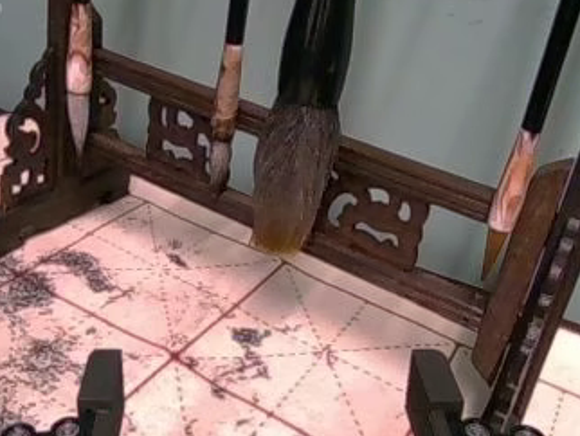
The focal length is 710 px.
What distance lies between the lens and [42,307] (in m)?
0.339

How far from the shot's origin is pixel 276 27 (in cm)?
41.1

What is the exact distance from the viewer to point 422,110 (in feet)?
1.292

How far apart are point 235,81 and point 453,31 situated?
0.136 metres

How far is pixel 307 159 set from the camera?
0.274 metres

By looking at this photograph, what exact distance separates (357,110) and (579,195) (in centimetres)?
17.9

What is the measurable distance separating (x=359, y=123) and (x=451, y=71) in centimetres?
6.1

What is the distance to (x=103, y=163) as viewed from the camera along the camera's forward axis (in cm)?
40.9

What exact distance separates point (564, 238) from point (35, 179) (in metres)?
0.264

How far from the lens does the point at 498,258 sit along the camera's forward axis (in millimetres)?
283

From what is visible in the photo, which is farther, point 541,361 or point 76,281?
point 76,281

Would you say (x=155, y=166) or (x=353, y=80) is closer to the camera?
(x=155, y=166)

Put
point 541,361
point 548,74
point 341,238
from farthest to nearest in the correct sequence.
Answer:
point 341,238
point 541,361
point 548,74

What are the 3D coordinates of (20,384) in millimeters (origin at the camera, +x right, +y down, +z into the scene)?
(-113, 70, 296)

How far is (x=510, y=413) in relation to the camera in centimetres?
27.7

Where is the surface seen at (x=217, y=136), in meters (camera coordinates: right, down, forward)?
(-0.033, -0.037, 0.312)

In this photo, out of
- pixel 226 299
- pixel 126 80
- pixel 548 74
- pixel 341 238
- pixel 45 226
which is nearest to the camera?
pixel 548 74

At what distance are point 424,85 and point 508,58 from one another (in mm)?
46

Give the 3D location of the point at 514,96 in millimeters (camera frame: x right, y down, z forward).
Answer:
(115, -63, 370)

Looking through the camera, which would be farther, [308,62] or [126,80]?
[126,80]

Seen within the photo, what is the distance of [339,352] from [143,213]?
15.1 centimetres

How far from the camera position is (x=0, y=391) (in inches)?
11.44

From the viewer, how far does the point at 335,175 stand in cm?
30.1
